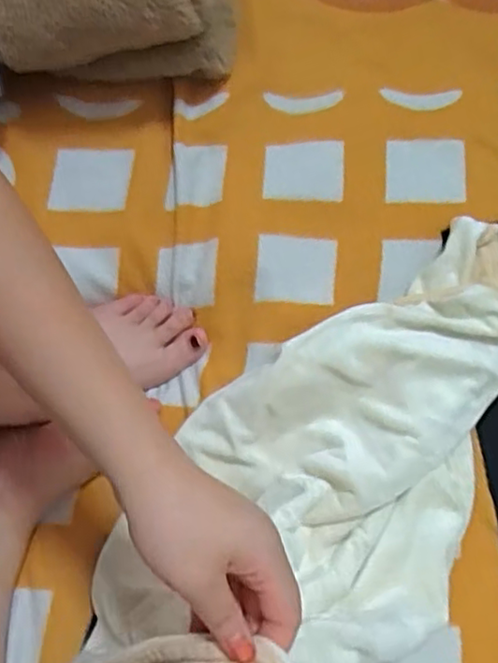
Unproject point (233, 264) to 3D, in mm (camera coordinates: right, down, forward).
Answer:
(-14, -57, 521)

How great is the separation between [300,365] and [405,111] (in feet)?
0.83

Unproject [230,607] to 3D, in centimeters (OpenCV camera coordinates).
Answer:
(-1.0, 13.2, 32.5)

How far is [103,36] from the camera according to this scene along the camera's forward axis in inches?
17.59

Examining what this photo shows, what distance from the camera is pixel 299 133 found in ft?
1.80

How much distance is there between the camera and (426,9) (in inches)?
22.72

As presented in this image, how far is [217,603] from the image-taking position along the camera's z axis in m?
0.32

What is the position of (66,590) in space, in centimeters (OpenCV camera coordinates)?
(-13.6, 19.0, 48.0)

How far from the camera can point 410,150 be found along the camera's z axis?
0.55m

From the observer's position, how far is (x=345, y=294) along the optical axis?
1.726ft

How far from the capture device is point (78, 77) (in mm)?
503

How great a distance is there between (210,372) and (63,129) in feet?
0.82

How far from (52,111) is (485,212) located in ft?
1.25

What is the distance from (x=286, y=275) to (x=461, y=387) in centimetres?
15.3

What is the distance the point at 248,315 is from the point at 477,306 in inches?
6.80

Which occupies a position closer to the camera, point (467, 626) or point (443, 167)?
point (467, 626)

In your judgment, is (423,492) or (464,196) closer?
(423,492)

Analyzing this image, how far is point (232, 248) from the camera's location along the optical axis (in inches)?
20.49

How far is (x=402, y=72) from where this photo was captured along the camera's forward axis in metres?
0.55

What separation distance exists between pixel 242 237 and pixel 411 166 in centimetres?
16.1

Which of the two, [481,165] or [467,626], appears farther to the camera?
[481,165]
